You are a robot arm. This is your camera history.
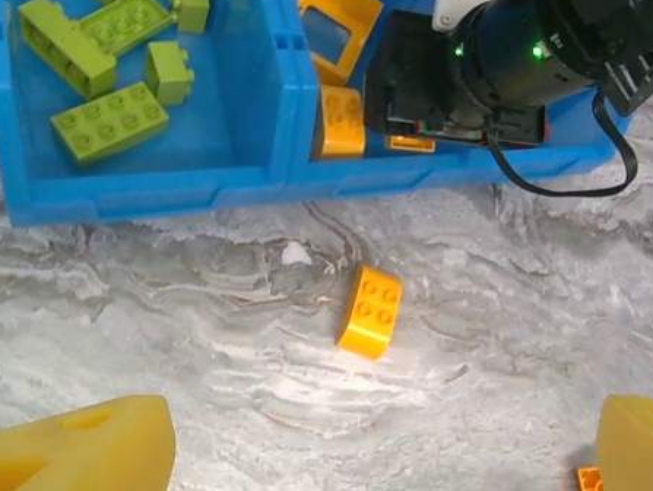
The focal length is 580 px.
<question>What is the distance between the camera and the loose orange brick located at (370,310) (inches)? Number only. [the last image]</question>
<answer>15.4</answer>
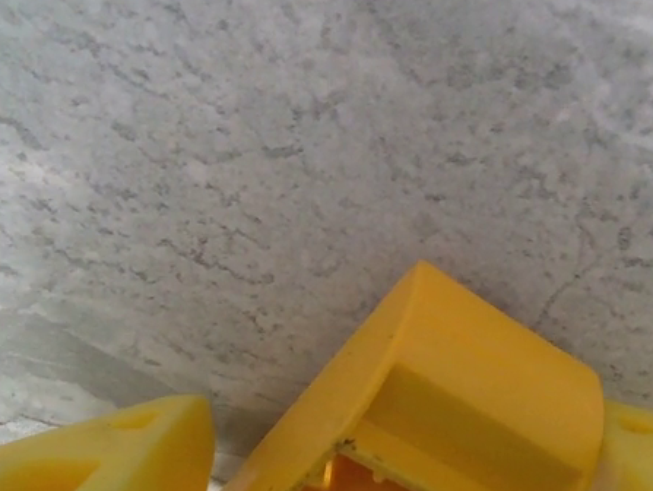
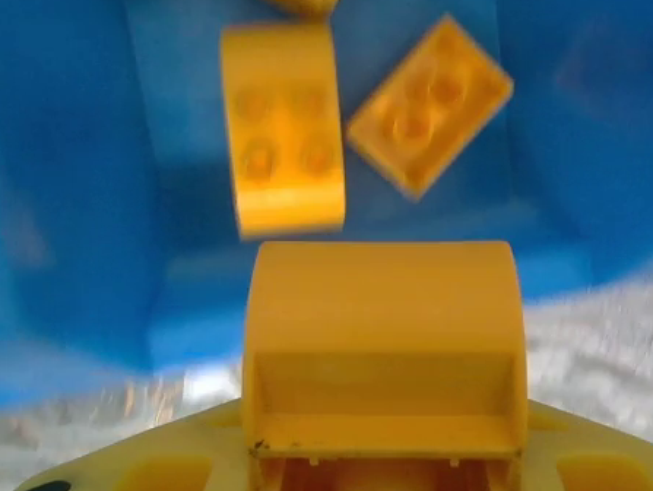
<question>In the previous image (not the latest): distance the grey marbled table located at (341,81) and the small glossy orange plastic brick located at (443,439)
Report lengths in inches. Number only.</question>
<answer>1.7</answer>
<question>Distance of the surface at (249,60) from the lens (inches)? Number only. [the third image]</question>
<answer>6.3</answer>
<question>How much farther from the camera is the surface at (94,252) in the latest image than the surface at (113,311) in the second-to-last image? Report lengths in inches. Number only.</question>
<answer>1.6</answer>
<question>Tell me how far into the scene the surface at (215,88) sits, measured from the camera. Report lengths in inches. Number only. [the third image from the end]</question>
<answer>16.8</answer>
